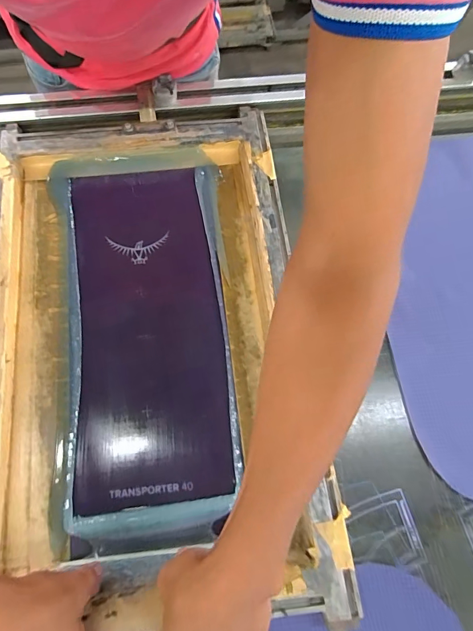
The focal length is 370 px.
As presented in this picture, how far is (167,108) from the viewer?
53.7cm

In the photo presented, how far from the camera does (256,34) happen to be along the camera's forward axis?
1315 millimetres

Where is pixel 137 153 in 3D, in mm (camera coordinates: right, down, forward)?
(-151, -247, 519)

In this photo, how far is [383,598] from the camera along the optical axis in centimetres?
46.9

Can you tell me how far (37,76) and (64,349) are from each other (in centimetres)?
45.3

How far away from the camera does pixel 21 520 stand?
1.365 ft

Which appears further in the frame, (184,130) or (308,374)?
(184,130)

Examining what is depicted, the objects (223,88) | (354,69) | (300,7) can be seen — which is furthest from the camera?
(300,7)

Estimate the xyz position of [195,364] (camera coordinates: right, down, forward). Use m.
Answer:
(-0.057, 0.061, 0.488)

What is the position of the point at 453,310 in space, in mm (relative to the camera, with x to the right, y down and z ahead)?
(332, -14, 627)

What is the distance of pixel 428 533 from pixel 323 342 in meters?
0.358

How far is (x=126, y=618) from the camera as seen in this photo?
31.0 centimetres

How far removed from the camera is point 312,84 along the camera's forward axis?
8.59 inches

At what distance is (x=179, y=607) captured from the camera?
0.921 feet

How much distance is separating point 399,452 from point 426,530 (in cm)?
8.3

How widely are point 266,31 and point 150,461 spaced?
1.523 m

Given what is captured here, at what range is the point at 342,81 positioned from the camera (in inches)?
7.88

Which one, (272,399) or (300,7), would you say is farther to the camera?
(300,7)

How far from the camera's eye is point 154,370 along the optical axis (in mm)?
480

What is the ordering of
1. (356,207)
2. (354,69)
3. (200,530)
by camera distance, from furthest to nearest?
(200,530) > (356,207) > (354,69)

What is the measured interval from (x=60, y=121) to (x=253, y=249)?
368mm

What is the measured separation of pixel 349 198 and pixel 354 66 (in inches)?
2.79

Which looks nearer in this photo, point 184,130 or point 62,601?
point 62,601
